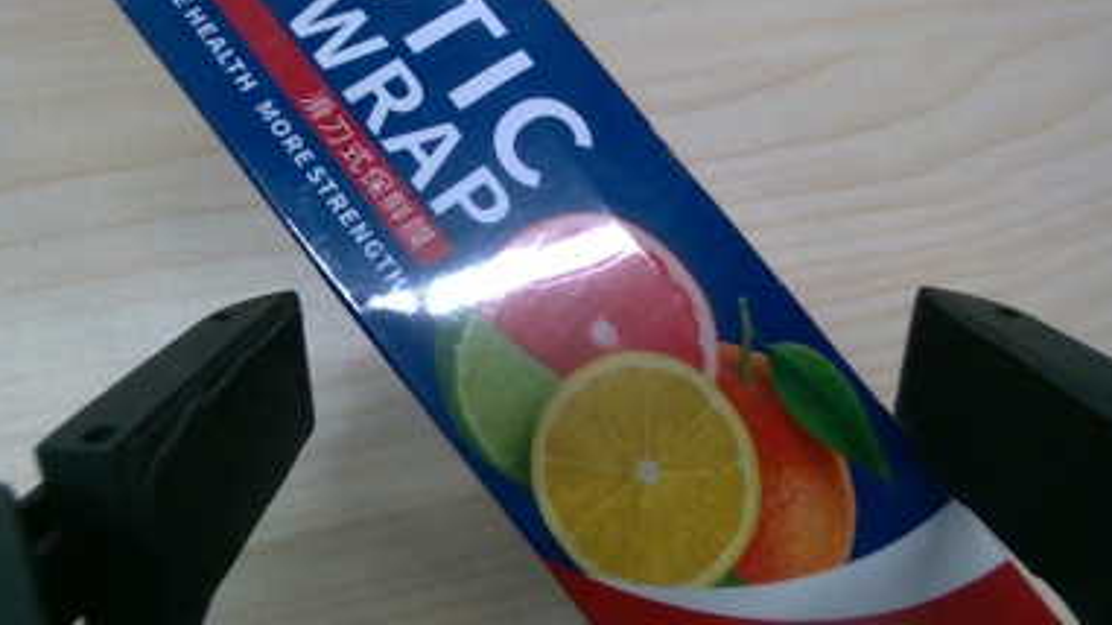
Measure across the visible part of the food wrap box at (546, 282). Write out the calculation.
Actual span ≈ 4.9 cm
Edge pixels: (414, 392), (682, 171)
Span in the image = √((682 − 414)² + (392 − 171)²) = 347 px
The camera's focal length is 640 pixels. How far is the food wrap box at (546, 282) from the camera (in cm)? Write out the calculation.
Distance = focal length × actual span / span in the image = 640 × 4.9 / 347 = 9.0 cm
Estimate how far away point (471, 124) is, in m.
0.090
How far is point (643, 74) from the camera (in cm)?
15.5
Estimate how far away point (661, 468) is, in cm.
8.4
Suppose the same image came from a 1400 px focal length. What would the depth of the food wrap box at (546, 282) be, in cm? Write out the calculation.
Distance = focal length × actual span / span in the image = 1400 × 4.9 / 347 = 19.8 cm
